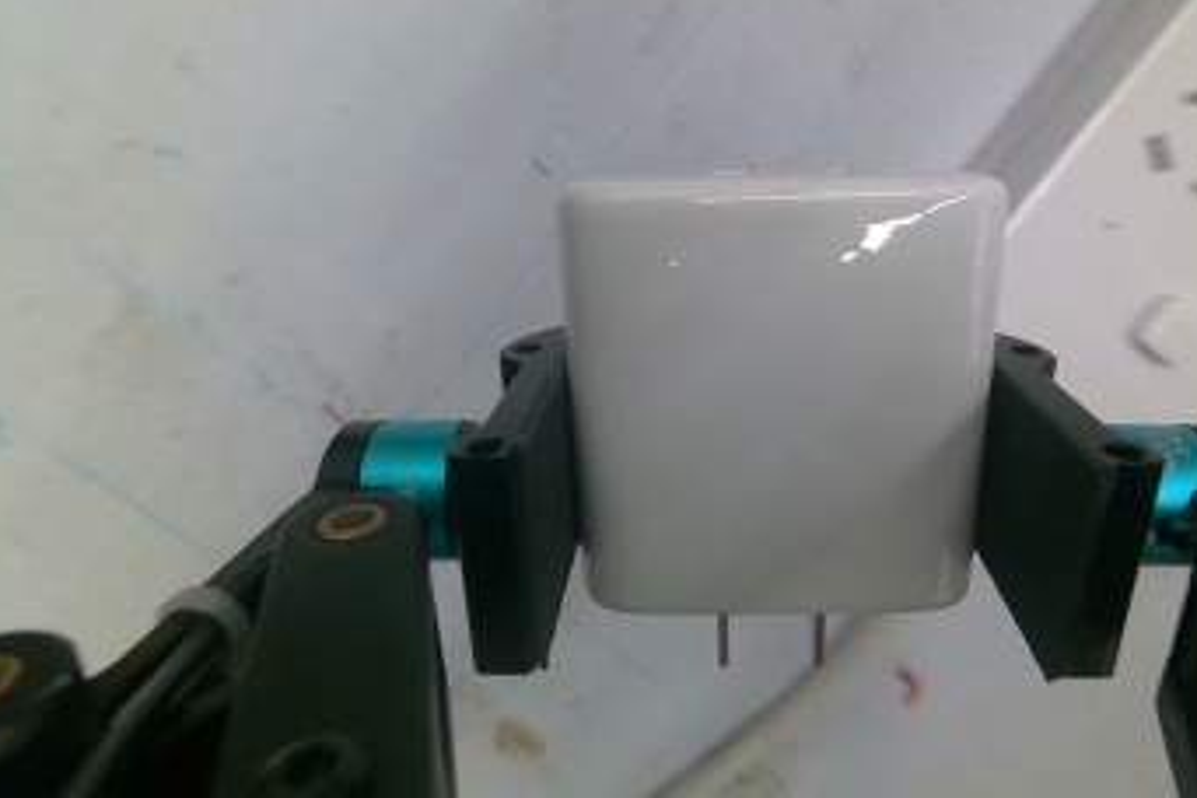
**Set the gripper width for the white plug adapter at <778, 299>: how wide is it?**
4.8 cm

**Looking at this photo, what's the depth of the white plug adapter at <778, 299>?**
8.4 cm

